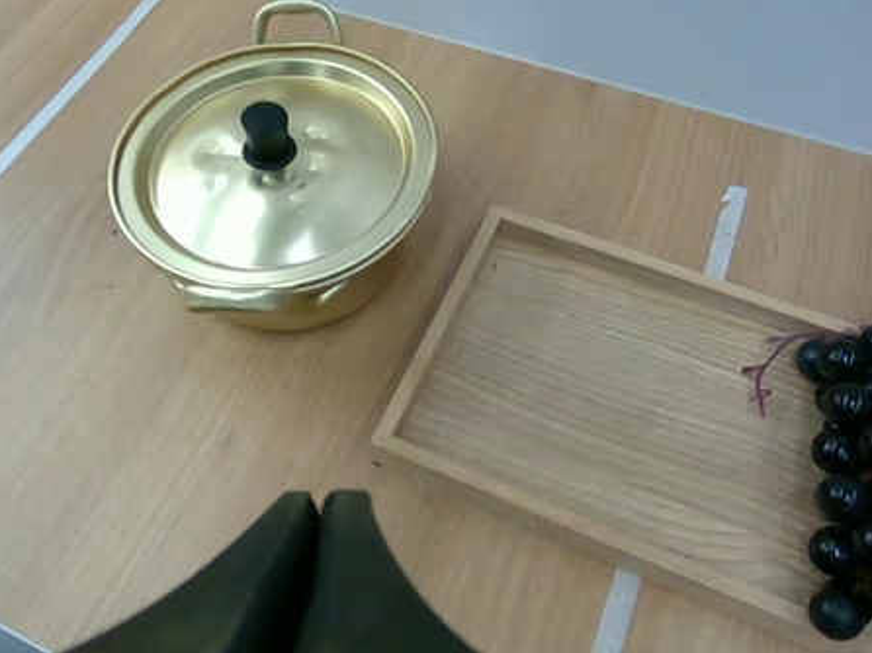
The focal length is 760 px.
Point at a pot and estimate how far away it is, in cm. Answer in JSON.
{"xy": [270, 178], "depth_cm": 38.1}
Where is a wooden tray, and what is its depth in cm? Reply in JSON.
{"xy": [573, 390], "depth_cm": 39.0}
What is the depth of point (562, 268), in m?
0.428
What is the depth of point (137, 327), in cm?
42.9
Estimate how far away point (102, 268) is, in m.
0.451
